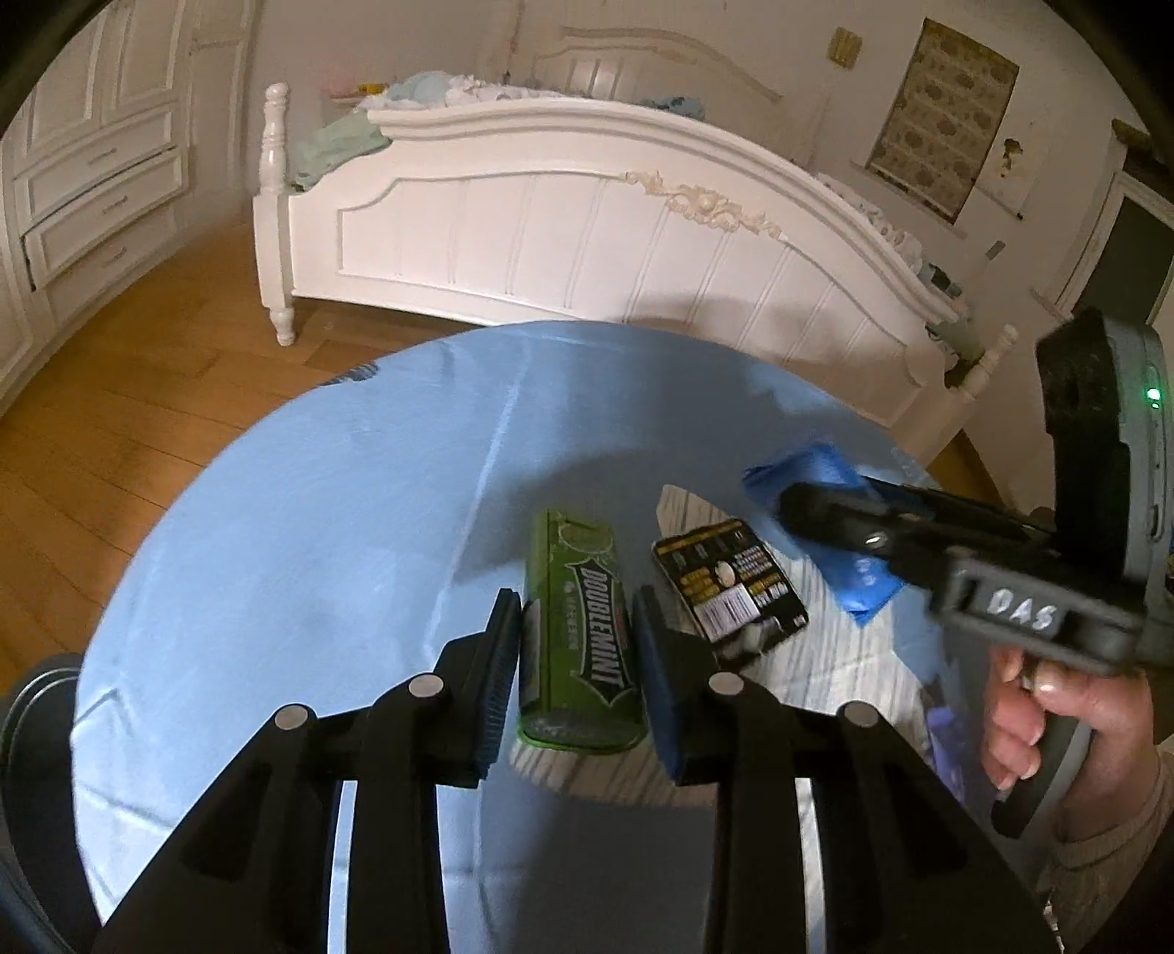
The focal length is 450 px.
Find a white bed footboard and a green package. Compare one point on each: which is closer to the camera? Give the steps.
White bed footboard: at (527, 210), depth ≈ 76.0 cm
Green package: at (577, 684), depth ≈ 9.2 cm
Depths: 9.2 < 76.0
Closer: green package
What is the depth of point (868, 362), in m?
0.931
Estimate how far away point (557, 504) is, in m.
0.184
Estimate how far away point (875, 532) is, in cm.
11.7
